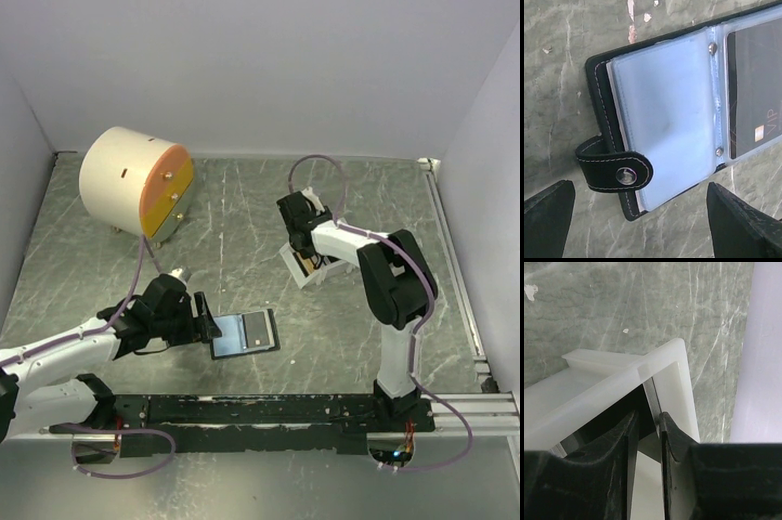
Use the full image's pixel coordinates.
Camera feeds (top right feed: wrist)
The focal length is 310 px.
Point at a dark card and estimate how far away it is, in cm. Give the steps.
Location: (759, 86)
Edges: (759, 25), (759, 146)
Span in pixels = 146 - 25 = 121 px
Physical span ~ 8.4 cm
Distance = focal length * physical span / span in pixels = 310 * 8.4 / 121 = 21.5 cm
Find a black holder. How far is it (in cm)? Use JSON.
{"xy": [601, 78], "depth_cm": 14.7}
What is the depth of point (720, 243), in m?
0.13
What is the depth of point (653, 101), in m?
0.17
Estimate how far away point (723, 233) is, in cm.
12.1
